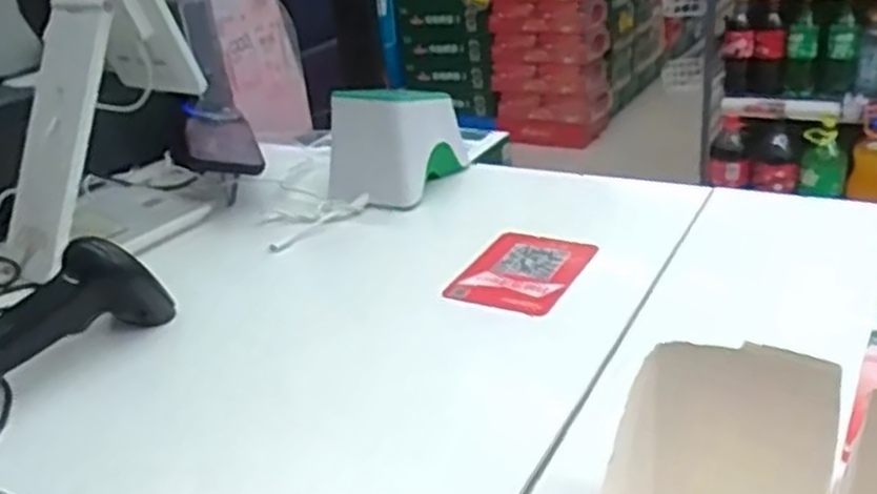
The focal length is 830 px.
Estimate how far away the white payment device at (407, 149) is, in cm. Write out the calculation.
Endpoints: (330, 158), (470, 158)
True size ≈ 14.0 cm
Size in pixels = 470 − 330 = 140 px
Distance = focal length × true size / size in pixels = 830 × 14.0 / 140 = 83.0 cm
